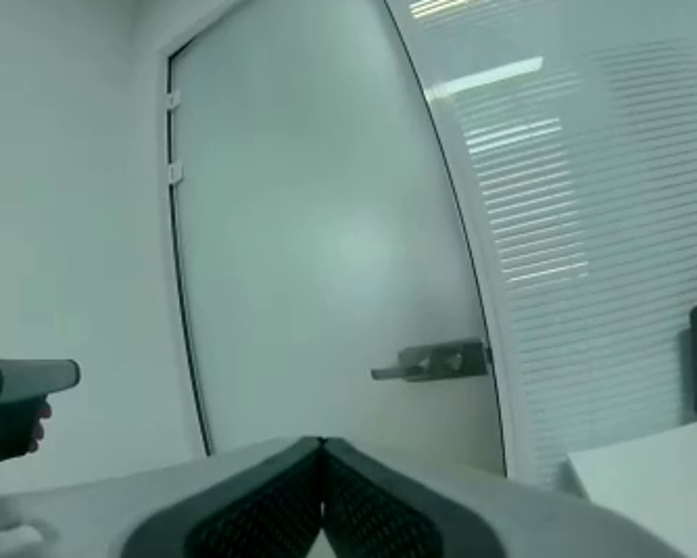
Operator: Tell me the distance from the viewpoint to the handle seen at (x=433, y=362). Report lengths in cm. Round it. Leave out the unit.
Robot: 59
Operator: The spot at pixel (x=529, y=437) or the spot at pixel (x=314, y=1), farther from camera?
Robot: spot at pixel (x=314, y=1)
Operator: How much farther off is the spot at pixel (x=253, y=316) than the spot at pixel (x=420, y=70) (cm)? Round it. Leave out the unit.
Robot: 16
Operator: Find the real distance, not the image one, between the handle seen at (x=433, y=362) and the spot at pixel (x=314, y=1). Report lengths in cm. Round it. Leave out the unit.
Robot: 109
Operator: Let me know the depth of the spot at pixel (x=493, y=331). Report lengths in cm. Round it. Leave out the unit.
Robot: 61
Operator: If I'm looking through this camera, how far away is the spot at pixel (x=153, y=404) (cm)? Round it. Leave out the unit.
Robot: 90
